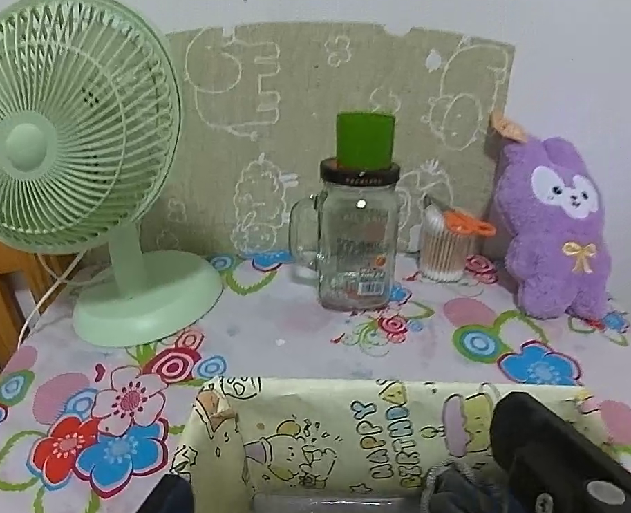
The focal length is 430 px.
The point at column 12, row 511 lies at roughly 20.6 centimeters from the camera.
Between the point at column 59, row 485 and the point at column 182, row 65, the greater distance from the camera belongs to the point at column 182, row 65.
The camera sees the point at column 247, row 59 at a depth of 44.5 centimeters.
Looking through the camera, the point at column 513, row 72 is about 44.1 centimeters away.
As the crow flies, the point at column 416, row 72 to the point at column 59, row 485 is 51.9 centimeters.
